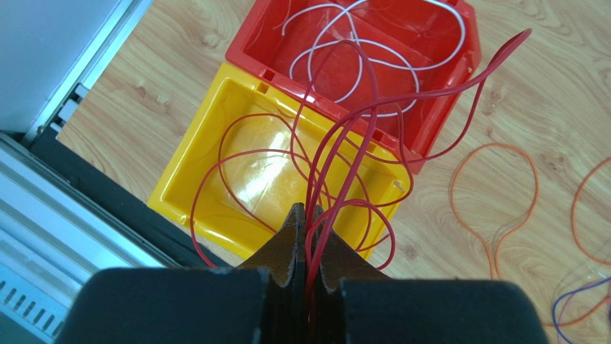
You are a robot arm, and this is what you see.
How much distance separates the camera from the red plastic bin at column 444, row 112? Measure in inches. Leave out the unit.

11

distance from camera to the yellow plastic bin at column 188, row 144? Measure in inches. Leave out the unit.

9

Give the depth of point column 132, row 119 relative to the camera. Measure in inches. Leave out the unit.

12

How far does the camera sit from point column 52, row 128? Measure in inches. Leave out the unit.

13

Point column 455, row 78 and point column 399, row 73: which one is nearer to the camera?

point column 455, row 78

depth from camera for point column 71, row 121
Measure in inches. Leave out the unit.

12

